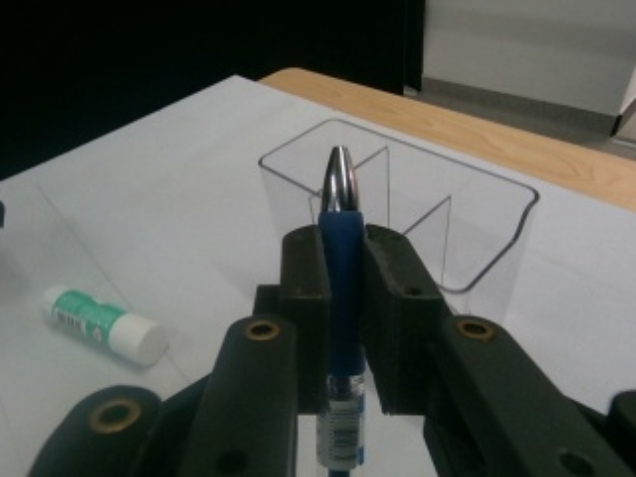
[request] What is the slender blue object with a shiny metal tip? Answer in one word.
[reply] Pen
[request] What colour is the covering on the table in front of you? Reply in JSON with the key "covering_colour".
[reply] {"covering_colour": "white"}
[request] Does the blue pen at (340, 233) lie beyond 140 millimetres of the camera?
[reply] no
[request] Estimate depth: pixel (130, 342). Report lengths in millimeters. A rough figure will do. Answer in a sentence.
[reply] Pixel (130, 342) sits 251 millimetres from the camera.
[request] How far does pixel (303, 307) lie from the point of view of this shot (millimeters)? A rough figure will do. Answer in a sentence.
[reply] Measured from the camera, pixel (303, 307) is 76 millimetres away.
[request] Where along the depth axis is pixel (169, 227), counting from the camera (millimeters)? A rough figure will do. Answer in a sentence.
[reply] The distance between the camera and pixel (169, 227) comes out to 366 millimetres.
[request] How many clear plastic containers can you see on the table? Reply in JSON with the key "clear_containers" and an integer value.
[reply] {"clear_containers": 1}
